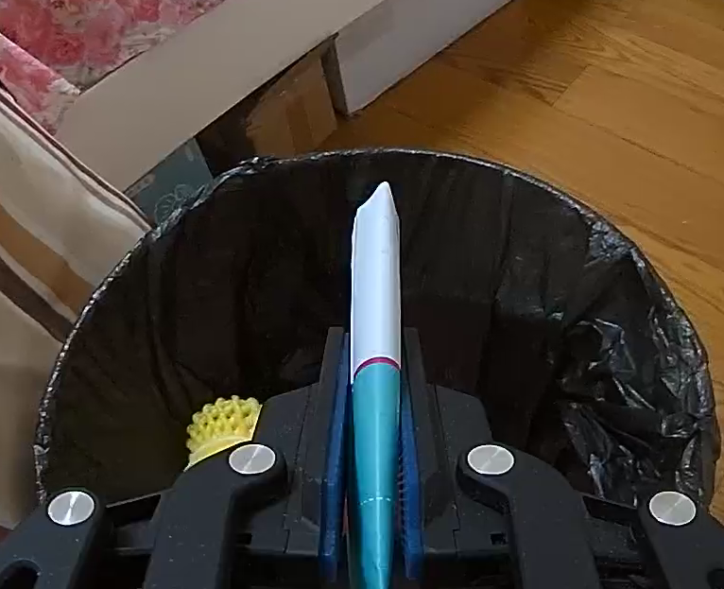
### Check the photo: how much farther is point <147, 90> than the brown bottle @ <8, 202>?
I don't see the brown bottle anywhere in the frame.

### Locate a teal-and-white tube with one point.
<375, 351>

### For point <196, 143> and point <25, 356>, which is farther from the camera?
Point <196, 143>

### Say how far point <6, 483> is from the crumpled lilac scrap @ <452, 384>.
I don't see any crumpled lilac scrap in this image.

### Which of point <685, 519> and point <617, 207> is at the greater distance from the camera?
Point <617, 207>

